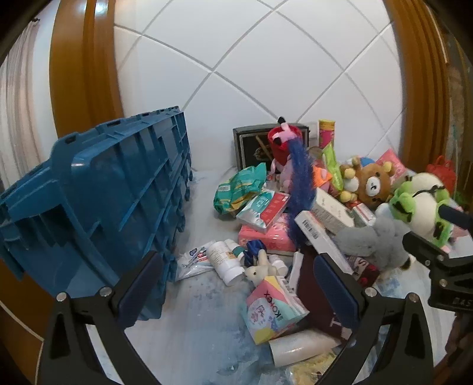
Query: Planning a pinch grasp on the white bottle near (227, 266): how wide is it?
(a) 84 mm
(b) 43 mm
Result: (b)
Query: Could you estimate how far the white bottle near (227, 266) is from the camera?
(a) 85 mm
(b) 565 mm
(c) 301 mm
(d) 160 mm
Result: (c)
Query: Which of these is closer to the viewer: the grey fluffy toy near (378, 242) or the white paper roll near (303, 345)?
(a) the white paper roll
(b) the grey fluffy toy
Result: (a)
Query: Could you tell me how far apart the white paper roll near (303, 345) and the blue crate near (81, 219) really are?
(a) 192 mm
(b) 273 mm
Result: (b)
